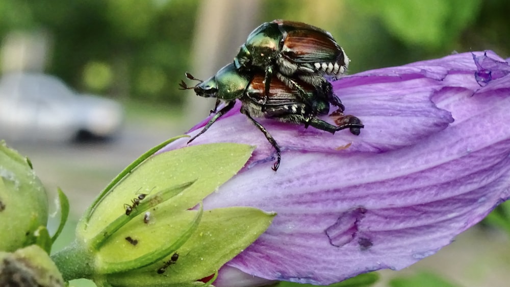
| the green beetle at pixel (x=270, y=104) camera distance | 0.06 meters |
| the green beetle at pixel (x=270, y=104) to the surface at (x=409, y=106) straight line | 0.01 meters |
| the mating beetle pair depth value | 0.07 meters |
| the surface at (x=210, y=195) depth | 0.06 meters |
| distance from camera to the surface at (x=357, y=116) | 0.06 meters |
